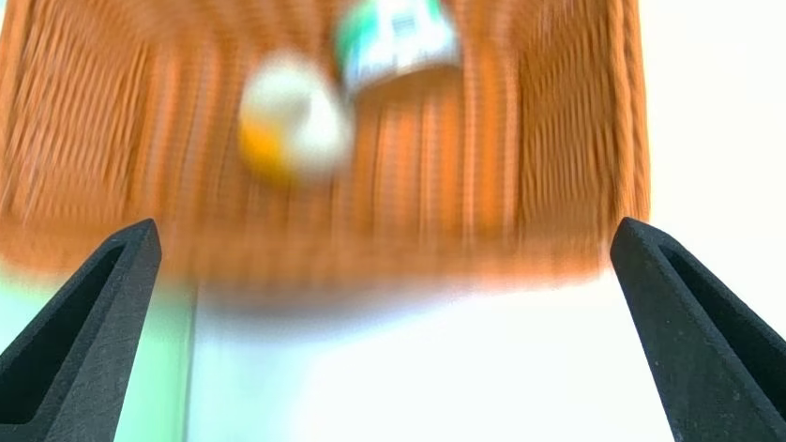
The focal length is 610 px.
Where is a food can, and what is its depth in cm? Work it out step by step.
Pixel: (395, 37)
Edge pixels: (336, 46), (452, 20)
Span in the image = √((452 − 336)² + (46 − 20)²) = 119 px
Physical span ≈ 5.9 cm
Depth = focal length × physical span / span in the image = 610 × 5.9 / 119 = 30.2 cm
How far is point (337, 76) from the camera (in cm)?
31.8
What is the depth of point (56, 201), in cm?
30.6
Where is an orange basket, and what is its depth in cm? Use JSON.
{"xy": [491, 187], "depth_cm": 33.0}
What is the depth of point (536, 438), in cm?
31.0
